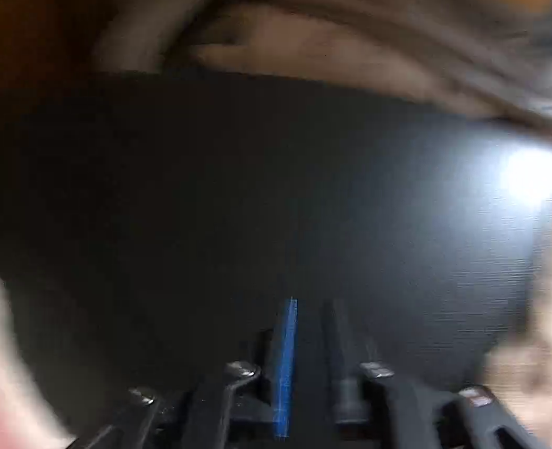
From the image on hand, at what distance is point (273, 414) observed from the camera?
0.230 ft

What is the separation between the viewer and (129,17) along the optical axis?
0.480 m

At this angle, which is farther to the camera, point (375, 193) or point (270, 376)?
point (375, 193)

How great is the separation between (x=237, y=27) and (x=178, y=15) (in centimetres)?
11.6

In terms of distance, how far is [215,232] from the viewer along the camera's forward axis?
225 mm

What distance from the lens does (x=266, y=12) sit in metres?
0.521

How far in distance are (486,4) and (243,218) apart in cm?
71.6

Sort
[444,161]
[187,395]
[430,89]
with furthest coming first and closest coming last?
[430,89]
[444,161]
[187,395]

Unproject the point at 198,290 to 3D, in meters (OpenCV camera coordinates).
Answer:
(-0.052, 0.043, 0.208)

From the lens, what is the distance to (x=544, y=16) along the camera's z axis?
1.527ft

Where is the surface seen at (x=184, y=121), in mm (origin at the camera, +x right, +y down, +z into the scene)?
(-83, -90, 272)

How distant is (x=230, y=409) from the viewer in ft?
0.227

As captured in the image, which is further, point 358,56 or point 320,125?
point 358,56

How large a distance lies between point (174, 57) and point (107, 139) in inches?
12.12

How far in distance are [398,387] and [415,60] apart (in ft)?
1.790

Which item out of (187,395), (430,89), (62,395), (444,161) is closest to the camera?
(187,395)

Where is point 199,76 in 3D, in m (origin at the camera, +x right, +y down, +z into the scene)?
(-0.080, -0.147, 0.298)

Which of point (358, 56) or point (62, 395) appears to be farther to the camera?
point (358, 56)

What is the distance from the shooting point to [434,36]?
0.463 metres

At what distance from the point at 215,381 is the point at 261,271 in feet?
0.443

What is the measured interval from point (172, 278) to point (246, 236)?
0.059m

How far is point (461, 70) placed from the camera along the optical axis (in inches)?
17.82

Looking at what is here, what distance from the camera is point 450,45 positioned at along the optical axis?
0.459m
